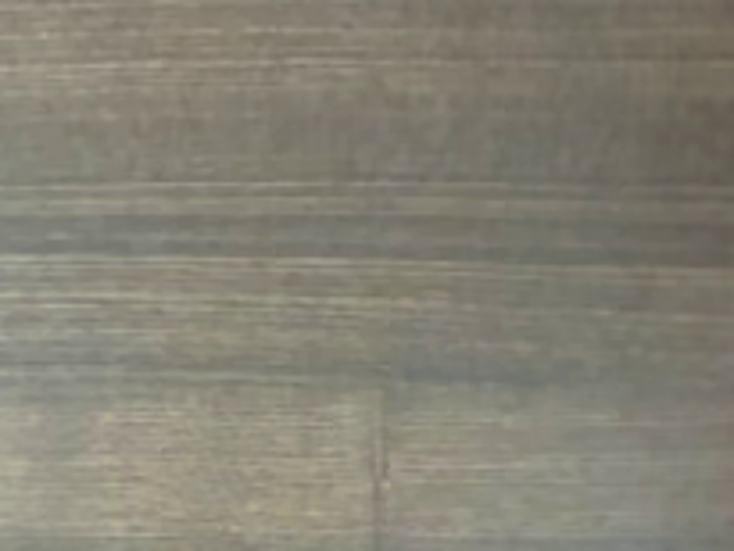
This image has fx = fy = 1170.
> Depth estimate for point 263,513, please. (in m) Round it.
About 0.38 metres.
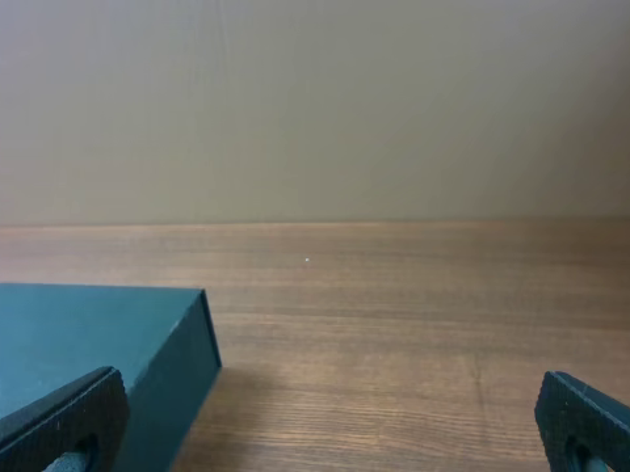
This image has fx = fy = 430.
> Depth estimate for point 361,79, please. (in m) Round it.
About 0.55 metres.
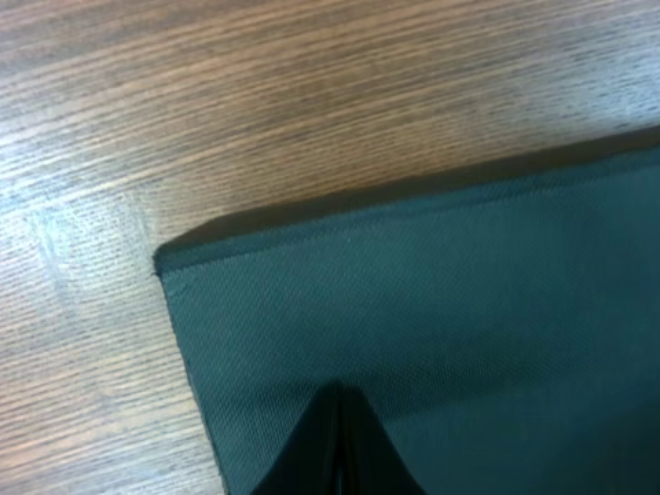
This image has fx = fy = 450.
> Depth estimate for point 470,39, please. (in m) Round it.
About 0.17 metres.
